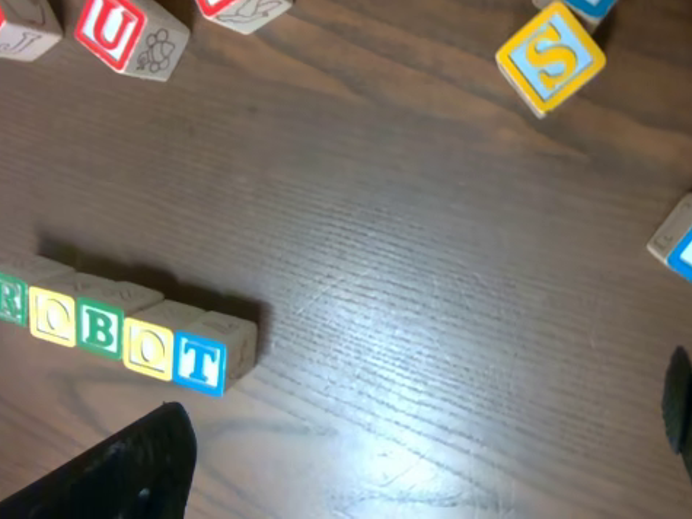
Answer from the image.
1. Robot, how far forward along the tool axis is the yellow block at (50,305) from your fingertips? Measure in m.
0.144 meters ahead.
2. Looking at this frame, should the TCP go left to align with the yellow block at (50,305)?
Yes.
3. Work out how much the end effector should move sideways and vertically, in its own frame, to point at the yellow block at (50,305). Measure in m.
Shift 0.197 meters left and 0.058 meters down.
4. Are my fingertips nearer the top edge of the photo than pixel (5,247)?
No.
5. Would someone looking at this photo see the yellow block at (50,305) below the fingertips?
No.
